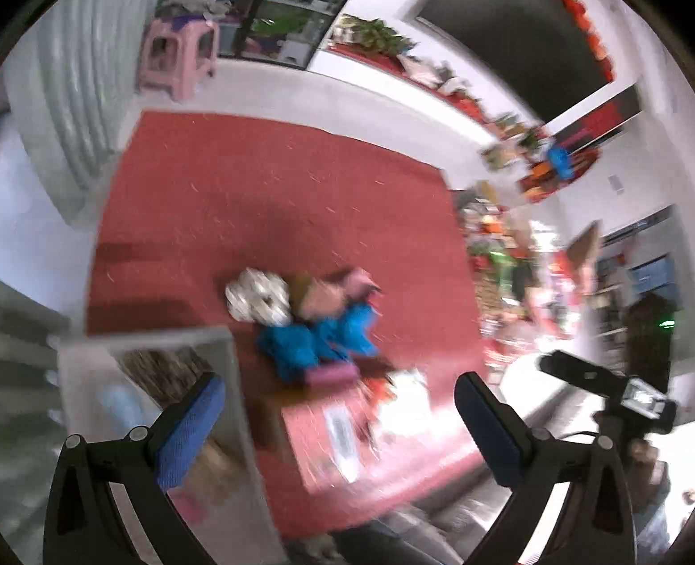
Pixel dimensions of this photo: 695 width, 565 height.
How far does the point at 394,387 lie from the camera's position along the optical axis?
0.35 meters

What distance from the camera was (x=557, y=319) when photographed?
104.9 centimetres

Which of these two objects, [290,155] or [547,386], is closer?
[290,155]

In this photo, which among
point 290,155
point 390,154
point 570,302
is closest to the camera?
point 290,155

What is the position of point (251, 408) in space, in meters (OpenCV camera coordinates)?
(-0.124, 0.161, 0.312)

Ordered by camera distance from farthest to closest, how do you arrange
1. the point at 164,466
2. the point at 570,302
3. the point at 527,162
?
the point at 527,162
the point at 570,302
the point at 164,466

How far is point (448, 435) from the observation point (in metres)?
0.45

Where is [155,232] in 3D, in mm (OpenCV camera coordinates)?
(-269, -74, 315)

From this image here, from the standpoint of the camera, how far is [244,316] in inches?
13.11

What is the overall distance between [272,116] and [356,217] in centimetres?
106.8

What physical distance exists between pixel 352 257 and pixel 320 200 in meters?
0.12

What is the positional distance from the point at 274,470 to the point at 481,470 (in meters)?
1.30

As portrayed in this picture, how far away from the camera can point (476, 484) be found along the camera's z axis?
881 mm

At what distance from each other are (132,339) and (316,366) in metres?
0.22

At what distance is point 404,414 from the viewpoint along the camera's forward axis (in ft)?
1.12

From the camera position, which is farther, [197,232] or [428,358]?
[428,358]

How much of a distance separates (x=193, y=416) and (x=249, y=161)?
1.456ft

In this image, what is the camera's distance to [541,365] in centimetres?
16.3

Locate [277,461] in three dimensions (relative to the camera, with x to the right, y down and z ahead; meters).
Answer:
(-0.092, 0.238, 0.302)

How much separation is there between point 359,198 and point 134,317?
16.99 inches

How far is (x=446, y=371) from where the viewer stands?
1.595 ft

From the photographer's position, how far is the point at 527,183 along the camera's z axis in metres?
2.45

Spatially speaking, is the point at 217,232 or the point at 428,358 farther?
the point at 428,358
